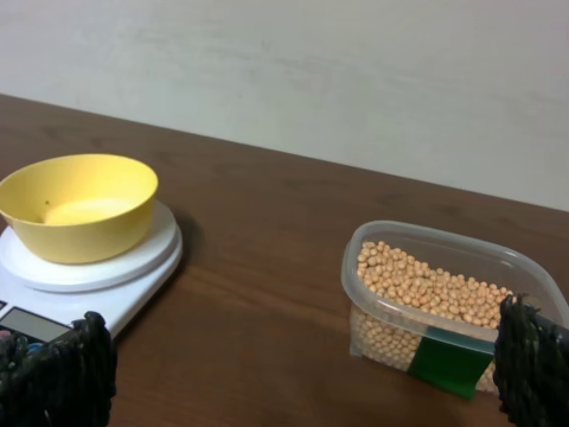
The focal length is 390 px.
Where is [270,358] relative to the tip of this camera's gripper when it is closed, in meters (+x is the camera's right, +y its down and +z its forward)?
(-0.013, 0.075, 0.197)

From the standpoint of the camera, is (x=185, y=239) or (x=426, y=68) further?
(x=426, y=68)

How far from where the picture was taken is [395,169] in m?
0.589

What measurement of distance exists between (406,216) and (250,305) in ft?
0.822

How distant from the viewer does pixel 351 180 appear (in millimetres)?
563

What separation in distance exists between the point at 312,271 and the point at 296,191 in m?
0.164

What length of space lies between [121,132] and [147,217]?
0.392 metres

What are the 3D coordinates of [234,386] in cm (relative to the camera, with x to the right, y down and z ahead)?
(-3.5, 12.1, 27.0)

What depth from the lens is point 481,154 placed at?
1.769ft

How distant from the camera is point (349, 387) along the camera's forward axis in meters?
0.275

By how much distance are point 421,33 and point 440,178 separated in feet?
0.681

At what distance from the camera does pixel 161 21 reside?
58.1 cm

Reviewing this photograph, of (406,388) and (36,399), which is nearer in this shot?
(36,399)

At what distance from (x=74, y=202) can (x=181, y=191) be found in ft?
0.530

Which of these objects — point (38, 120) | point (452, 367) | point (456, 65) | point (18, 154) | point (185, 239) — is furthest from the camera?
point (38, 120)

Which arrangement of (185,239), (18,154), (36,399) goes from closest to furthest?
(36,399), (185,239), (18,154)

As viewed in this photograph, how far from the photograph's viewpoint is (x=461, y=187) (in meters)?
0.571

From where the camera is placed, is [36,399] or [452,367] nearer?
[36,399]

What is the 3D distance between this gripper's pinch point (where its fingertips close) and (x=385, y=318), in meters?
0.174

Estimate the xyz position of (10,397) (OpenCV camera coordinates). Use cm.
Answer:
(-4.7, 3.2, 6.7)

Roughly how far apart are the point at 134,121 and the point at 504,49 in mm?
590

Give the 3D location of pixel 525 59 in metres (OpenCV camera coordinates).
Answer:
(0.302, -0.192, 0.468)

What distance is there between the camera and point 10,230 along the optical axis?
0.324m

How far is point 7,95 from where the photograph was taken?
2.437 ft

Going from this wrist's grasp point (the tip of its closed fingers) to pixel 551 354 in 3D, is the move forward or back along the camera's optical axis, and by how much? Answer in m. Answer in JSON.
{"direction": "back", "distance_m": 0.024}

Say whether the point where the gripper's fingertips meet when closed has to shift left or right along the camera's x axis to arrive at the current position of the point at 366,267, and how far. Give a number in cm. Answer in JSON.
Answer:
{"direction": "right", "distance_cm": 6.1}

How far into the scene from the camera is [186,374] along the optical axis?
0.276 m
